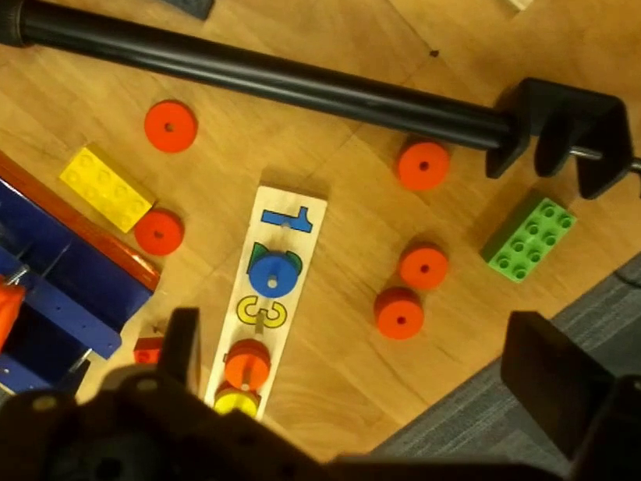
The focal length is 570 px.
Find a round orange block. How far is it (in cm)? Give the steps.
Position in the image: (398, 310)
Edge pixels: (395, 287), (402, 339)
Size in pixels = √((402 - 395)² + (339 - 287)²) = 52 px
True size ≈ 4.2 cm
Distance = focal length × true size / size in pixels = 570 × 4.2 / 52 = 46.0 cm
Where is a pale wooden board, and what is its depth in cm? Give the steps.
Position in the image: (285, 240)
Edge pixels: (231, 293), (295, 310)
Size in pixels = √((295 - 231)² + (310 - 293)²) = 66 px
True size ≈ 5.3 cm
Distance = focal length × true size / size in pixels = 570 × 5.3 / 66 = 45.8 cm
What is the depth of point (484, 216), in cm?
43.7
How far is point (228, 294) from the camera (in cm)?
47.2
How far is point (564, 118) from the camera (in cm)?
37.0
